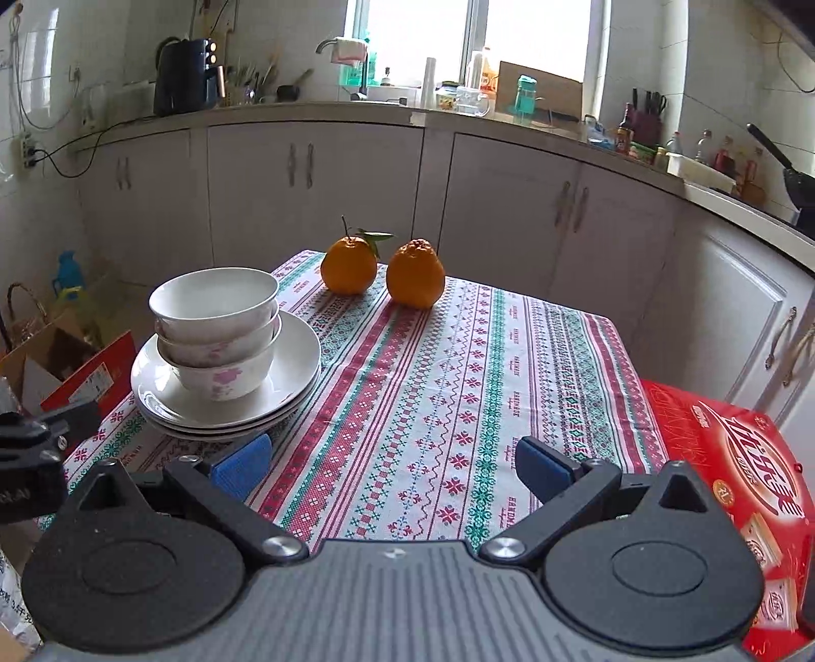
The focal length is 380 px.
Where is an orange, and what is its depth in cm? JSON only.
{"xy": [414, 279], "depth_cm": 49.0}
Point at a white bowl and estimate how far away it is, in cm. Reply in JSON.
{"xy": [205, 306], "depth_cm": 30.9}
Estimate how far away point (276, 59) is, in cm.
123.8
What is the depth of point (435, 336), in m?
0.475
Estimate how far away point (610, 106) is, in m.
1.141
